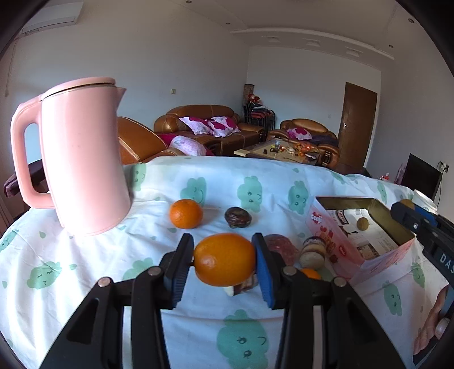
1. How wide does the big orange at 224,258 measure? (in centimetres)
around 3.6 cm
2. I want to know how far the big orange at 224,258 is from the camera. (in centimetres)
around 9.2 cm
